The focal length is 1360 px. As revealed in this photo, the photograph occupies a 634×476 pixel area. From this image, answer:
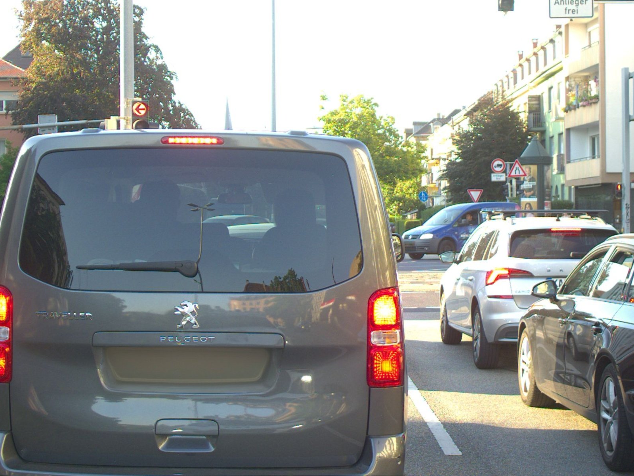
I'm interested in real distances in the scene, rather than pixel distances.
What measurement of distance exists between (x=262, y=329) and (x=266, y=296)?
132mm

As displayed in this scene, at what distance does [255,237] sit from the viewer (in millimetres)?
5461

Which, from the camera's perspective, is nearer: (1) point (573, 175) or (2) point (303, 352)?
(2) point (303, 352)

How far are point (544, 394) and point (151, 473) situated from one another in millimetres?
5773

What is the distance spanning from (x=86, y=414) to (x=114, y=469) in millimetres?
247

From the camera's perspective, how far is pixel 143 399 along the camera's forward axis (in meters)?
5.50

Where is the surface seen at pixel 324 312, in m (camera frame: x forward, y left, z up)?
(5.49, -0.03, -0.30)

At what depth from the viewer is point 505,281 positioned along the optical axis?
529 inches

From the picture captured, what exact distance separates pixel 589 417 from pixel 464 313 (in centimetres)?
652

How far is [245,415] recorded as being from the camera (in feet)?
18.1

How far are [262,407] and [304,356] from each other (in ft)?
0.95

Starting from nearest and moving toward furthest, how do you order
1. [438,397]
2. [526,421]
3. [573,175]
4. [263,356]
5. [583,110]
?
[263,356]
[526,421]
[438,397]
[583,110]
[573,175]

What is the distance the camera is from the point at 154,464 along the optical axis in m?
5.49

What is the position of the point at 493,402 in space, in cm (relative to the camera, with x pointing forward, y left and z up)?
(1148, -149, -138)

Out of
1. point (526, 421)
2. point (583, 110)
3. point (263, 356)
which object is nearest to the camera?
point (263, 356)

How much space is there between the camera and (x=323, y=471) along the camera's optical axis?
18.0 feet

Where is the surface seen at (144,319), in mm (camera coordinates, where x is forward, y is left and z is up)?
(5481, 699, -329)

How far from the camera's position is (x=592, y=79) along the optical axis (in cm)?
7350

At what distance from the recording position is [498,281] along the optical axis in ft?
43.9

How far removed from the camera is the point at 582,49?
7353 centimetres

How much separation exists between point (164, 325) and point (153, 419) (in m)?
0.38

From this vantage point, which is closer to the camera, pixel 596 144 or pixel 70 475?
pixel 70 475
